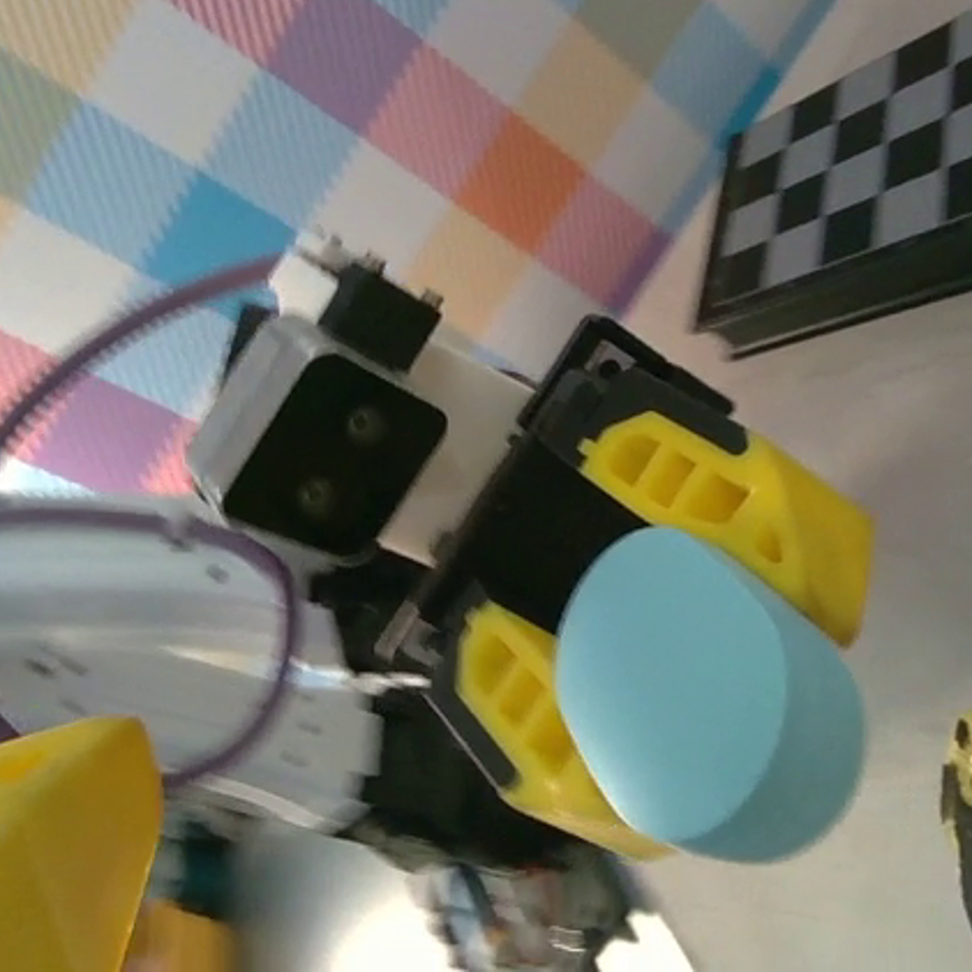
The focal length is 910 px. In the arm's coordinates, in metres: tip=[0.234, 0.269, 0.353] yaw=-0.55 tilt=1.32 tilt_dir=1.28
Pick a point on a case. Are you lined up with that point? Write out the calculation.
Case: at (716, 696)
Spot straight below the gripper: right of the image
Error right in the image: about -0.006 m
Error up in the image: about 0.022 m
Image right, in the arm's axes = (cos(yaw), sin(yaw)) = (cos(-0.55), sin(-0.55)) = (0.853, -0.523)
Image up, in the arm's axes = (-sin(yaw), cos(yaw)) = (0.523, 0.853)
Move = error right * image right + error up * image up = -0.006 * (0.853, -0.523) + 0.022 * (0.523, 0.853) = (0.006, 0.022) m
Target = tip + move = (0.234, 0.269) + (0.006, 0.022) = (0.240, 0.291) m
Distance to move = sqrt(0.006^2 + 0.022^2) = 0.023 m
Lined up (within 0.02 m)? 0.023 >= 0.02, so no
